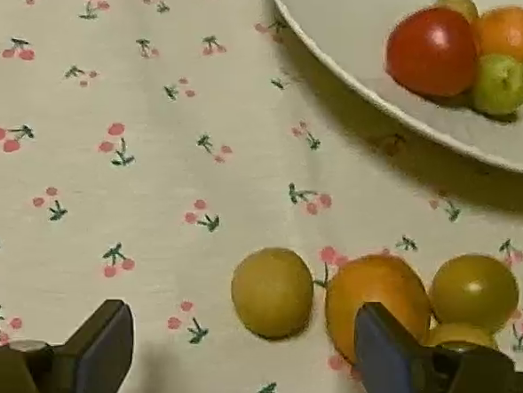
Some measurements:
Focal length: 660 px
Question: To swap the places of the yellow-green fruit seen at (270, 278) and the red fruit seen at (432, 53), which way in the image must the yellow-green fruit seen at (270, 278) move, left or right?
Answer: right

Question: Making a two-panel strip of the red fruit seen at (432, 53) and the yellow-green fruit seen at (270, 278) arranged as they are in the photo, which panel goes on the left, the yellow-green fruit seen at (270, 278) or the red fruit seen at (432, 53)?
Answer: the yellow-green fruit

